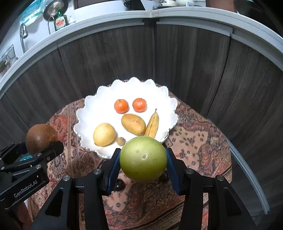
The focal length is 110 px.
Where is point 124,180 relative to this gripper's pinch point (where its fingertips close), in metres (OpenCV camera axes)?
(-0.043, 0.097, 0.092)

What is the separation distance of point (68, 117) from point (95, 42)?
1.087 feet

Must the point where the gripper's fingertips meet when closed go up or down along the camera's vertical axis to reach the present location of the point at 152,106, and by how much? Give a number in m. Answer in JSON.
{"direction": "up", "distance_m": 0.084}

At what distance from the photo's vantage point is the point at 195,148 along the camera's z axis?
0.257 m

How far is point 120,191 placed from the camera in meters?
0.203

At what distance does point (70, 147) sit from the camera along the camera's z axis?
280 millimetres

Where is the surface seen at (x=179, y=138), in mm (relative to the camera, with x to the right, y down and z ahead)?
(94, 44, 269)

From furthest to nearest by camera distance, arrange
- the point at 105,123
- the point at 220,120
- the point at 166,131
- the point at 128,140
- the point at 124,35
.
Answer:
the point at 124,35 > the point at 220,120 > the point at 128,140 > the point at 105,123 > the point at 166,131

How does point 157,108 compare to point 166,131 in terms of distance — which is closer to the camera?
point 166,131

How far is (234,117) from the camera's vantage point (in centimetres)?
25.7

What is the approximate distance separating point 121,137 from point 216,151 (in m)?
0.258

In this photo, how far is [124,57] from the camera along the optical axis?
0.456 m

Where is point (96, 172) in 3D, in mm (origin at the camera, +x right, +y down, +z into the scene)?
(-35, 38, 71)

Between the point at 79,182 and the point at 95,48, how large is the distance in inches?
19.37

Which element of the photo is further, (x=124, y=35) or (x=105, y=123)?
(x=124, y=35)

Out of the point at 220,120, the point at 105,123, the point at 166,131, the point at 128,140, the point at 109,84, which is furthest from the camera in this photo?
the point at 109,84

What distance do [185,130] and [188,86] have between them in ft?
0.664

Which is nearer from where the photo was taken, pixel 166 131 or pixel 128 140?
pixel 166 131

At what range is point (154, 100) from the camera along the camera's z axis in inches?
13.58

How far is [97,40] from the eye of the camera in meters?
0.335

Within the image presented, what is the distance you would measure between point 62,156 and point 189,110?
0.444 metres

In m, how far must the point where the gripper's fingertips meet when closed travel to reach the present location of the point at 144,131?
0.143

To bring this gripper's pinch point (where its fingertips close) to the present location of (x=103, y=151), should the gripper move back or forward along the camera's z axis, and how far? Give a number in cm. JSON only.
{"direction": "forward", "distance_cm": 10.8}

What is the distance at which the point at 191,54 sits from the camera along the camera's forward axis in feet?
0.985

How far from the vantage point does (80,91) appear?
463 mm

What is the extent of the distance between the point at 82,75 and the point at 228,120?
61.5 centimetres

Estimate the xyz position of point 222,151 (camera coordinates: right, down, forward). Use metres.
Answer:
(0.219, 0.083, 0.238)
